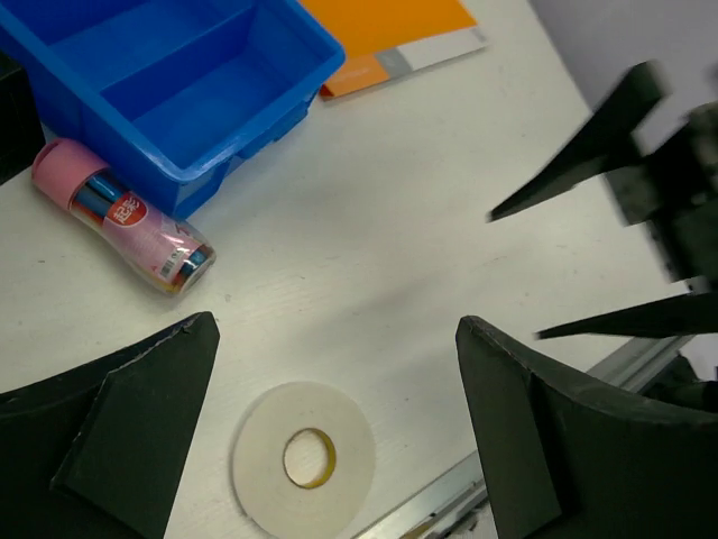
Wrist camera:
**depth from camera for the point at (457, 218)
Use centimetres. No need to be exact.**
48

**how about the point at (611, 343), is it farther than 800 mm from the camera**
no

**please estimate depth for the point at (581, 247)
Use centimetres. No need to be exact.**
57

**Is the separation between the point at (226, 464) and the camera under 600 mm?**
yes

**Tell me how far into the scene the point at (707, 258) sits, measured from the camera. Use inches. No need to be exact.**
8

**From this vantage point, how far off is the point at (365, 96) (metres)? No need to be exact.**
0.48

